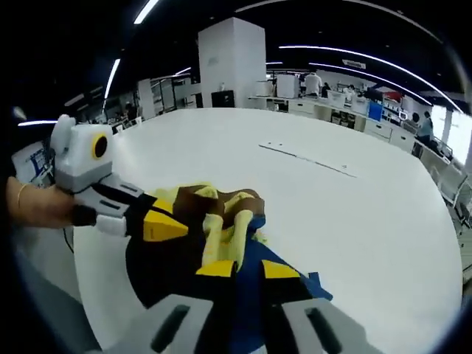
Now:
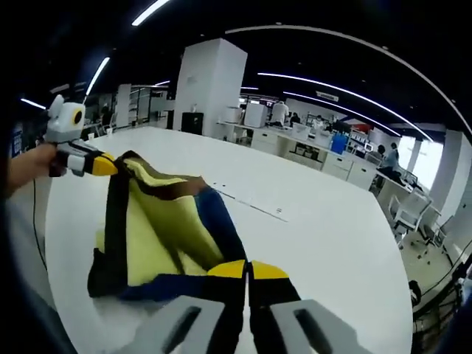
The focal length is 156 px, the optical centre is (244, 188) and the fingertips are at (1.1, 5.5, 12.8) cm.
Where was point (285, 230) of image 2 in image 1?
[353, 184]
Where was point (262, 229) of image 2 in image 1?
[334, 184]
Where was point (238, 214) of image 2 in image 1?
[304, 171]
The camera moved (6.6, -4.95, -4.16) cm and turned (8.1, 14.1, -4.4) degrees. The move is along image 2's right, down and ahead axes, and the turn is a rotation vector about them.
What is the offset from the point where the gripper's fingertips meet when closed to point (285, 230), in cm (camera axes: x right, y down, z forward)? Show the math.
Same point in image 1: (353, 184)
Lens distortion: too large to triangulate
Estimated depth ≈ 36.6 cm
Right of the camera ≈ 10.2 cm
Down from the camera ≈ 10.2 cm
Offset = (right, down, depth) − fingertips = (10.2, 10.2, 36.6) − (1.1, 5.5, 12.8) = (9.1, 4.7, 23.8) cm
Would closing now pinch that exact spot? no
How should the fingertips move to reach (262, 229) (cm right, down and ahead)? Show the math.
Same point in image 1: (334, 184)
Lens distortion: too large to triangulate
Estimated depth ≈ 35.7 cm
Right of the camera ≈ 4.3 cm
Down from the camera ≈ 9.6 cm
Offset = (right, down, depth) − fingertips = (4.3, 9.6, 35.7) − (1.1, 5.5, 12.8) = (3.2, 4.1, 22.9) cm
Would closing now pinch that exact spot? no
